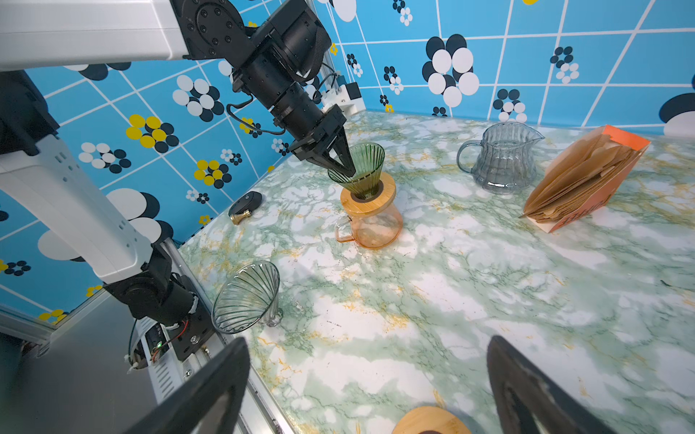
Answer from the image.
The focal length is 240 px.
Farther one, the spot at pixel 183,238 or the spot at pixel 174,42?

The spot at pixel 183,238.

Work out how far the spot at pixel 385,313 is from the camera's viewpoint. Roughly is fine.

375 millimeters.

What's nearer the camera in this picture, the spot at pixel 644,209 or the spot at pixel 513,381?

The spot at pixel 513,381.

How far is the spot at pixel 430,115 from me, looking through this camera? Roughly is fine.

779 millimeters.

